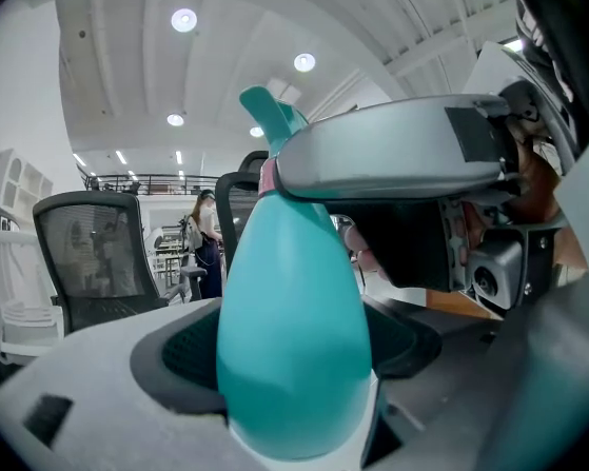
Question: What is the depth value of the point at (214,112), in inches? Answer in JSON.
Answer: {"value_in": 149}

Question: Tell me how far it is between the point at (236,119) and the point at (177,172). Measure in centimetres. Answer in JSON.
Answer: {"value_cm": 287}

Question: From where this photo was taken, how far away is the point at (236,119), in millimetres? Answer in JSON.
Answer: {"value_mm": 4274}

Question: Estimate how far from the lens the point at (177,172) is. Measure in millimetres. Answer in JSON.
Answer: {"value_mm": 4726}

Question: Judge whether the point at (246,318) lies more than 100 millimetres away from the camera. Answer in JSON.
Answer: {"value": false}

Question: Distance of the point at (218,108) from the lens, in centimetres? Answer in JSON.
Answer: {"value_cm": 371}

